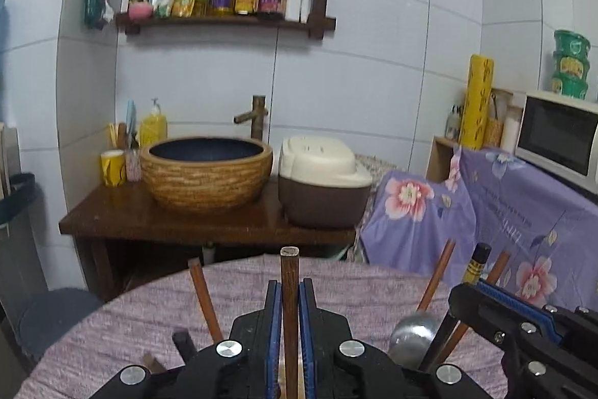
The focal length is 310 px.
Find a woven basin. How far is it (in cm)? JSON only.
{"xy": [192, 174], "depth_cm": 69.7}
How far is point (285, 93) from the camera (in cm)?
106.7
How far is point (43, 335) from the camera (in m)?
0.586
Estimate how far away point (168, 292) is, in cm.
48.3
